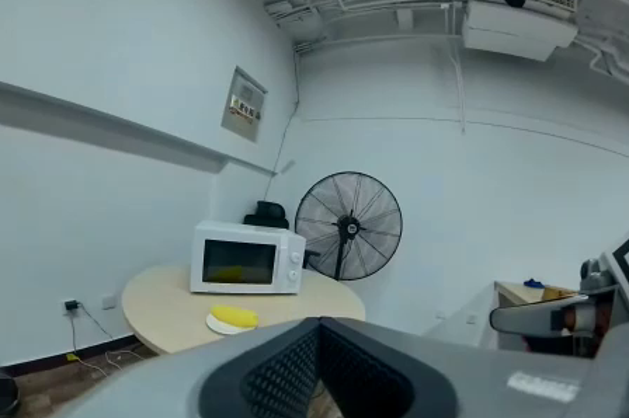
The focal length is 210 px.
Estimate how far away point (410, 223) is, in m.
1.781
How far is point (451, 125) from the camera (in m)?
1.653
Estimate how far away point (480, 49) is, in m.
1.486
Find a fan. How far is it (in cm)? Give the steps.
Pixel: (347, 216)
Edges: (331, 175), (368, 275)
Span in the image = √((368 - 331)² + (275 - 175)²) = 107 px
Actual span ≈ 77.1 cm
Distance from the camera = focal length × actual span / span in the image = 210 × 77.1 / 107 = 151.3 cm
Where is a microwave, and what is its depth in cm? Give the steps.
Pixel: (235, 258)
Edges: (193, 256), (302, 260)
Span in the image = √((302 - 193)² + (260 - 256)²) = 109 px
Actual span ≈ 42.5 cm
Distance from the camera = focal length × actual span / span in the image = 210 × 42.5 / 109 = 81.9 cm
